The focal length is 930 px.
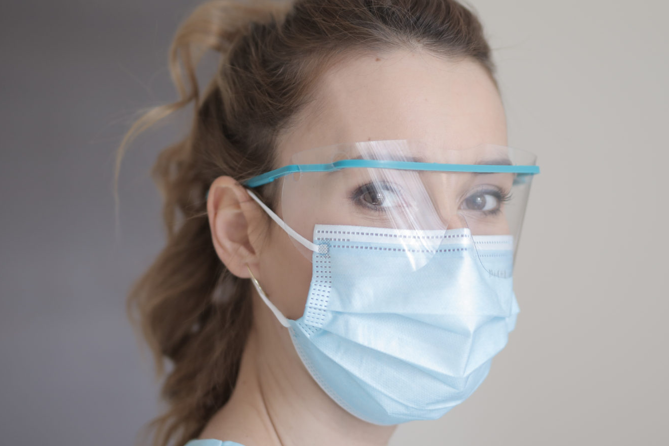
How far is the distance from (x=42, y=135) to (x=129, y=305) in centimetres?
81

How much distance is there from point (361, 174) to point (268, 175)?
0.42ft

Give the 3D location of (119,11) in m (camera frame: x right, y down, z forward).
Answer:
(-0.47, -0.47, 2.11)

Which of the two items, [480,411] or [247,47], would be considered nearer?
[247,47]

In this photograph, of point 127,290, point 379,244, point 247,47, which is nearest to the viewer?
point 379,244

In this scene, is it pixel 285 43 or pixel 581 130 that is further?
pixel 581 130

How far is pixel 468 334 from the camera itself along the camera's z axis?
3.32ft

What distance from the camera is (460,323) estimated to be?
1006 millimetres

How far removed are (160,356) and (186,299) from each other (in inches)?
3.9

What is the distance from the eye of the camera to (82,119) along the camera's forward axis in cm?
208

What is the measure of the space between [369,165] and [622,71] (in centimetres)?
144

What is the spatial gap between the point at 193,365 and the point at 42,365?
0.88 m

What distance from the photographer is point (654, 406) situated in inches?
87.6

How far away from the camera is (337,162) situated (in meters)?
1.03

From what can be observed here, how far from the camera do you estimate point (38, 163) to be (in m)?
2.06

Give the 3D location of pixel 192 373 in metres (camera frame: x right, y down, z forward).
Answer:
(-0.19, 0.20, 1.27)

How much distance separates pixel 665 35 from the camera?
2.27 meters

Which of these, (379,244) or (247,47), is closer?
(379,244)

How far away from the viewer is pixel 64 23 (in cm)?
209

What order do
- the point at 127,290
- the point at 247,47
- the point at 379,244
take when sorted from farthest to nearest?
the point at 127,290 > the point at 247,47 > the point at 379,244

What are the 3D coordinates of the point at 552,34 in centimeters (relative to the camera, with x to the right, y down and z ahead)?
(53, -46, 221)

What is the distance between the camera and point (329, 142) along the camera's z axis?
3.48 ft

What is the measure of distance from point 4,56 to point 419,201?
135 cm
